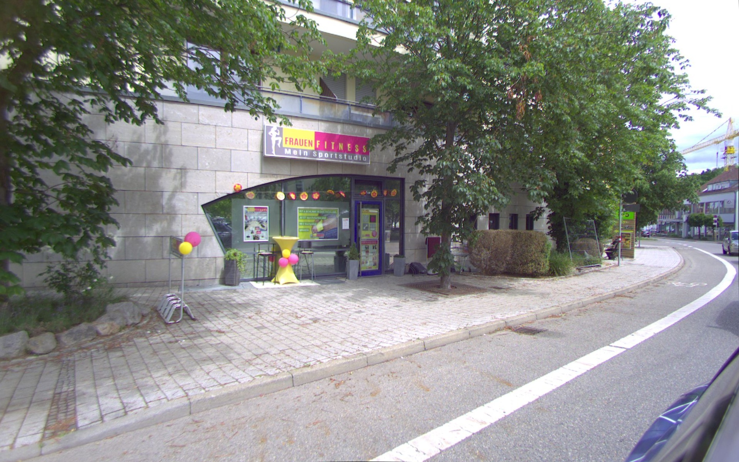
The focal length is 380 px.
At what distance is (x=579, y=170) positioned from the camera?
12043mm

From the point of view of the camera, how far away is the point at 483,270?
12.5 meters

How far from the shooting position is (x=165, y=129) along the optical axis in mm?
8761

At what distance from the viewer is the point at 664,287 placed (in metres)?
10.5

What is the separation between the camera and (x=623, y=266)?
1542 centimetres

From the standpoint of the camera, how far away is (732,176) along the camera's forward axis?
64298mm

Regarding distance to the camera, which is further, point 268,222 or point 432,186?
point 432,186

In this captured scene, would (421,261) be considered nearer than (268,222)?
No

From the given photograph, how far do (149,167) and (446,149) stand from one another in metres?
6.61

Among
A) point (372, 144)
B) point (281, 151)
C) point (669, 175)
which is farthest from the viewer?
point (669, 175)

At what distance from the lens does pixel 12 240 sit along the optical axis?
4.83 m

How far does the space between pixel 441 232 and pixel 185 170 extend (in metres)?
6.29

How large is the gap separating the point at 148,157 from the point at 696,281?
51.2 ft

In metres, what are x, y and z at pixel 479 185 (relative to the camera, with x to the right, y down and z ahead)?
(2.26, -0.78, 7.51)

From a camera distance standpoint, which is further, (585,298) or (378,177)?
(378,177)

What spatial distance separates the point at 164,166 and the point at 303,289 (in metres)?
4.18

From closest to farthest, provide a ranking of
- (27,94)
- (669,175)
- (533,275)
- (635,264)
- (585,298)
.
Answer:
(27,94) → (585,298) → (533,275) → (635,264) → (669,175)

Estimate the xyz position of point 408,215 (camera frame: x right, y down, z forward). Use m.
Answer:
(1.37, -0.33, 11.95)

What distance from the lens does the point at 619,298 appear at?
29.0ft

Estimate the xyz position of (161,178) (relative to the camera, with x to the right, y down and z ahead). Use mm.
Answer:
(-4649, -1065, 8751)

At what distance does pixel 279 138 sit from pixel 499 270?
756 centimetres

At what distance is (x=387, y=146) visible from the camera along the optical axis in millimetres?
11455

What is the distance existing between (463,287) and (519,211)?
25.9 ft
